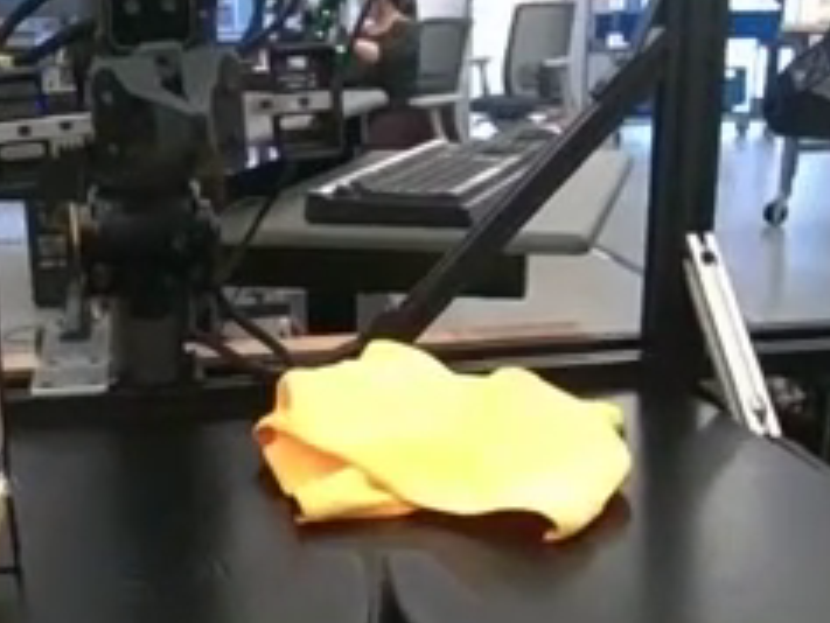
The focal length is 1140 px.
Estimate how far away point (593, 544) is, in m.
0.540
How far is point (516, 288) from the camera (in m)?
0.963
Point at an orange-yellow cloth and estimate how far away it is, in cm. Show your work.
Location: (443, 439)
Edges: (257, 426), (627, 453)
Apparent span = sqrt((627 - 257)**2 + (453 - 426)**2) = 371 px
True span ~ 19.8 cm
Distance = focal length * true span / apparent span = 1140 * 19.8 / 371 = 60.8 cm
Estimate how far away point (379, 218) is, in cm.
98.6
